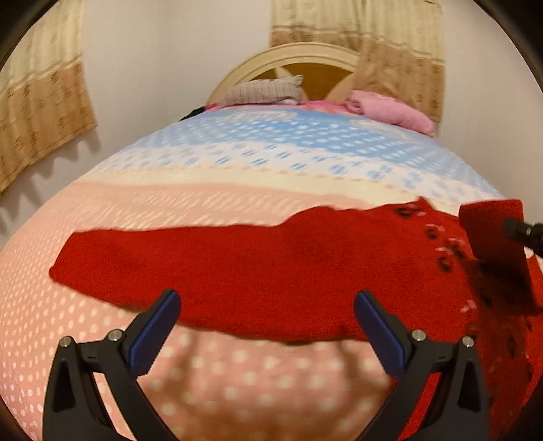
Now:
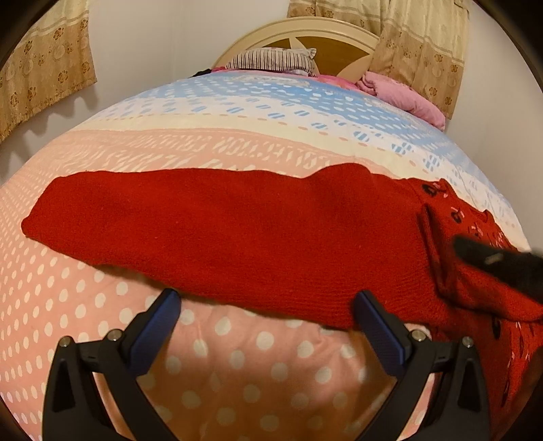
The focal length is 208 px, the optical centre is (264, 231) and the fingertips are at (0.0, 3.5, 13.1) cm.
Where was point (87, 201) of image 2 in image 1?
[104, 254]
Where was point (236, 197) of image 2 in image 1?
[224, 248]
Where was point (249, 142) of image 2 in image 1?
[234, 195]
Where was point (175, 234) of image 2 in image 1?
[179, 280]
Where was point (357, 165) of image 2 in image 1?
[325, 207]
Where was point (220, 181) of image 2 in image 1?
[210, 235]
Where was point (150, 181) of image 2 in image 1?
[154, 237]
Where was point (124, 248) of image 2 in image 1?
[139, 291]
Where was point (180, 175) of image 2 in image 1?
[178, 232]
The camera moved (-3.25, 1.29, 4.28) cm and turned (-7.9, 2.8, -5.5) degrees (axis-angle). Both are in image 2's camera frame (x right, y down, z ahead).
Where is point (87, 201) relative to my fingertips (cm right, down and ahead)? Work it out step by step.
In image 1: (104, 254)
Lens distortion: too large to triangulate
Depth ≈ 13.7 cm
Right of the camera ≈ -16.1 cm
Down from the camera ≈ -2.7 cm
Offset = (right, down, depth) − fingertips = (-16.1, -2.7, 13.7) − (0.0, 3.5, 13.1) = (-16.1, -6.2, 0.6) cm
Is that point where the fingertips would close? no
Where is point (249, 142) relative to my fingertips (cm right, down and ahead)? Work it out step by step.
In image 1: (234, 195)
Lens distortion: small
Without the rotation = (234, 195) rotated by (7.9, -2.8, 5.5) degrees = (227, 161)
Disparity in x = 227 − 249 = -22 px
Pixels from centre = 227 − 264 = -37 px
Depth = (focal length × move right − pixels from centre × move ahead) ÷ disparity = (208 × (-3.25) − (-37) × 4.28) ÷ (-22) = (-676 − (-158.36)) ÷ (-22) = -517.64 ÷ (-22) = 23.5 cm
Right of the camera ≈ -1.8 cm
Down from the camera ≈ -10.8 cm
Offset = (right, down, depth) − fingertips = (-1.8, -10.8, 23.5) − (0.0, 3.5, 13.1) = (-1.8, -14.3, 10.4) cm
Is that point where the fingertips would close? no
